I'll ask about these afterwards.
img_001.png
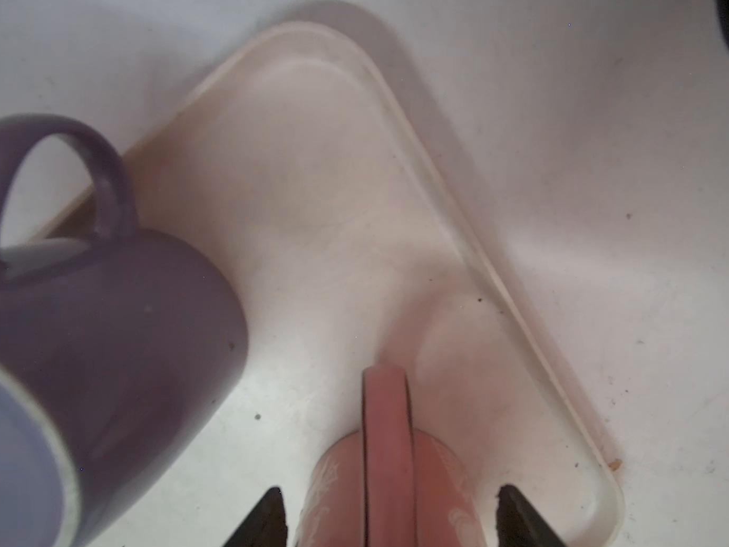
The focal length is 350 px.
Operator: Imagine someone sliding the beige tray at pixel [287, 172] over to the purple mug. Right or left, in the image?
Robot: left
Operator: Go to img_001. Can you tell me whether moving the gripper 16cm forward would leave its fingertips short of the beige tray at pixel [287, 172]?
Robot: No.
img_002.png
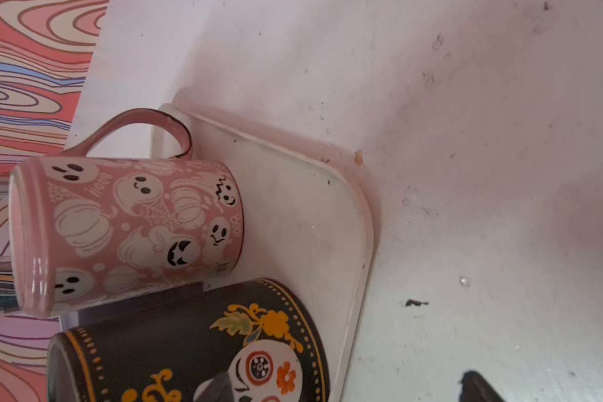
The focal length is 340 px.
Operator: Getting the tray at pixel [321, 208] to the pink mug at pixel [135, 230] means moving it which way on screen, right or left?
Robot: left
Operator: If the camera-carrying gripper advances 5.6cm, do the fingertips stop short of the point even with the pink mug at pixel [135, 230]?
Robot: Yes.
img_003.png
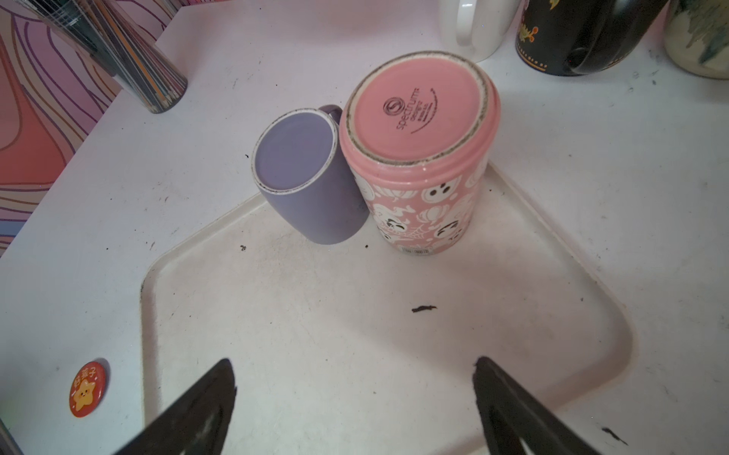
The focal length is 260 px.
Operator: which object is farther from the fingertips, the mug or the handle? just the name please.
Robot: mug
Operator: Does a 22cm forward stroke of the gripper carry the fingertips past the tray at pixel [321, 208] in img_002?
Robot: Yes.
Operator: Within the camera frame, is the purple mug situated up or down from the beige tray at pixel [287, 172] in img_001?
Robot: down
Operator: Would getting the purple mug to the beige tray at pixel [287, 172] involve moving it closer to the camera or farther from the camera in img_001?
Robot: farther
